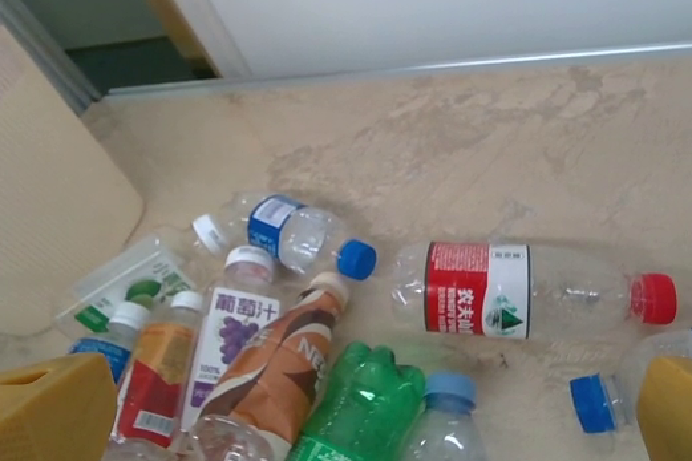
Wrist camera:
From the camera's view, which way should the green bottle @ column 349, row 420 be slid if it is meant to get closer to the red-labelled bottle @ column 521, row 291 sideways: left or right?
right

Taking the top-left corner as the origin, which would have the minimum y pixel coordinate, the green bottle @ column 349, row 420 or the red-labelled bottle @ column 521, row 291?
the red-labelled bottle

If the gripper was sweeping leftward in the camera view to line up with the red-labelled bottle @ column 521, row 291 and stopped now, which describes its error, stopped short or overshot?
overshot

